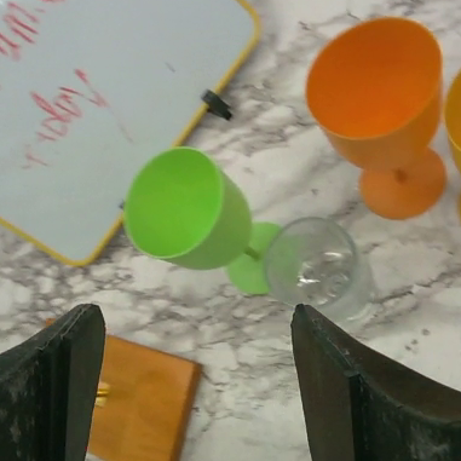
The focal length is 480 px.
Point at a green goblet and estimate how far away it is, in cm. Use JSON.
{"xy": [188, 215], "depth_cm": 38.0}
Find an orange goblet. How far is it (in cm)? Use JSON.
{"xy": [375, 78], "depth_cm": 32.6}
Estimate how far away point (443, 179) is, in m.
0.413
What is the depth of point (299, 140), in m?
0.491
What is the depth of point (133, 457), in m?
0.463
